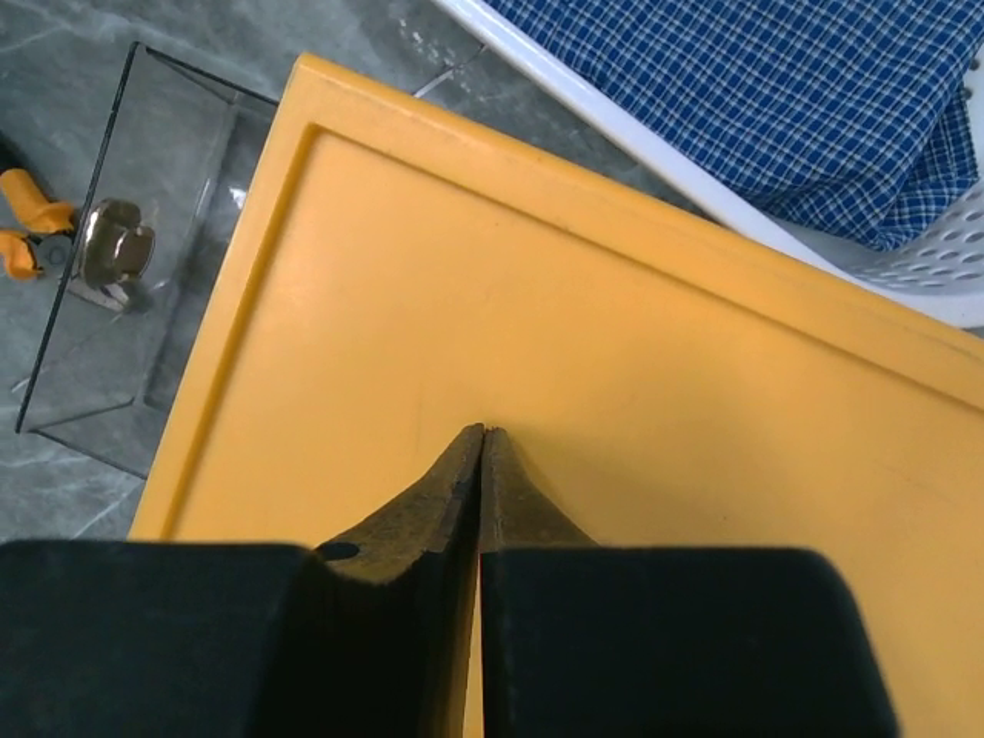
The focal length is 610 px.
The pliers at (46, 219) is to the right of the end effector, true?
No
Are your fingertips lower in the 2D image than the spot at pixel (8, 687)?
No.
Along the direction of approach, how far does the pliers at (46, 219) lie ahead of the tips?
Something like 15.5 cm.
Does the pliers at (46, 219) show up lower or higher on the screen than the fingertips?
In the image, the pliers at (46, 219) appears higher than the fingertips.
